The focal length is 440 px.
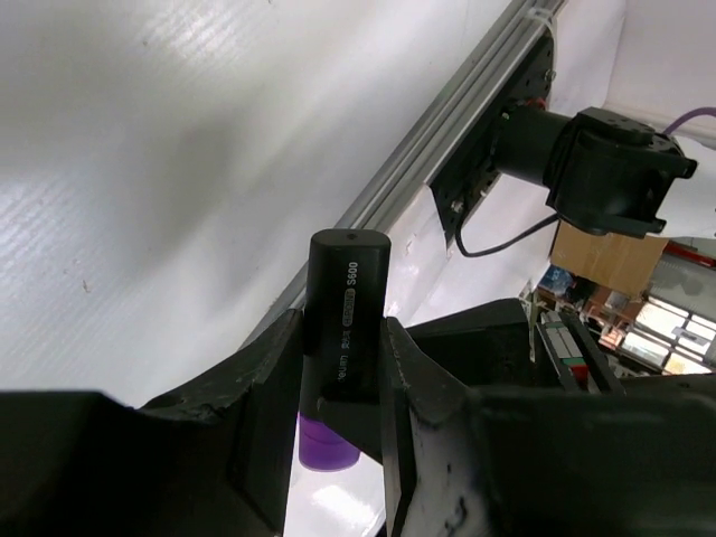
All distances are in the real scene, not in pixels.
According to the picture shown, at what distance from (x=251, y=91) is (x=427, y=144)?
178mm

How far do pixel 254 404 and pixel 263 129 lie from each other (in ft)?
0.57

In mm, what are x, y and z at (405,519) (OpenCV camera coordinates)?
(8, 41, 73)

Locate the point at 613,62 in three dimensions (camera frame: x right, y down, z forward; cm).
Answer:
(35.4, -29.2, 60.2)

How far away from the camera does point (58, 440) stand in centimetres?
3.2

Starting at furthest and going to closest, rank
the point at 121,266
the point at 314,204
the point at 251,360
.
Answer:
1. the point at 314,204
2. the point at 121,266
3. the point at 251,360

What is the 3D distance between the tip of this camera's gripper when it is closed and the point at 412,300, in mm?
298

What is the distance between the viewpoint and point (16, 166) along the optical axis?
14.6cm

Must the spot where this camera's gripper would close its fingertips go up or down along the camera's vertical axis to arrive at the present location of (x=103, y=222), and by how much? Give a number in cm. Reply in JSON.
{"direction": "up", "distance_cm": 3.7}

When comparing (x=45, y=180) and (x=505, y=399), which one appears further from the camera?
(x=45, y=180)

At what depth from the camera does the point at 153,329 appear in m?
0.22

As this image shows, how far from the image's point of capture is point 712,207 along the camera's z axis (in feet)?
1.02

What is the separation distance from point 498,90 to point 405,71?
0.13m

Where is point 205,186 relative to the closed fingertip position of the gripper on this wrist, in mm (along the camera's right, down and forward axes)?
(-66, -57, 57)

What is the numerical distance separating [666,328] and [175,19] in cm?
471.3

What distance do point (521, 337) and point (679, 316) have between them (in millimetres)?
4594

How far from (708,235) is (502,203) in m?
0.23

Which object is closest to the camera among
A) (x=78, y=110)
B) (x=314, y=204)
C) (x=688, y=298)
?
(x=78, y=110)

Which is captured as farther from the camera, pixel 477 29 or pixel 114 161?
pixel 477 29

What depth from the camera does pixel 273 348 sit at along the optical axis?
106 millimetres

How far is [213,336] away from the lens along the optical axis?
0.835 feet

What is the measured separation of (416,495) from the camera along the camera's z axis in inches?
2.42

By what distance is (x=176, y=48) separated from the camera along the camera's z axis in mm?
168

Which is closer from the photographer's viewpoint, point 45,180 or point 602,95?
point 45,180

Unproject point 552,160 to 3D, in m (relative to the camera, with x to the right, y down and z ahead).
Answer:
(0.163, -0.094, 0.367)

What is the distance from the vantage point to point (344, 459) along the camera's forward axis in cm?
17.2

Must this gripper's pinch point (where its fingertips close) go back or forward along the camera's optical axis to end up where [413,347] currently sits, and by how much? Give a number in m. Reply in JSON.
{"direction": "back", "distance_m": 0.041}
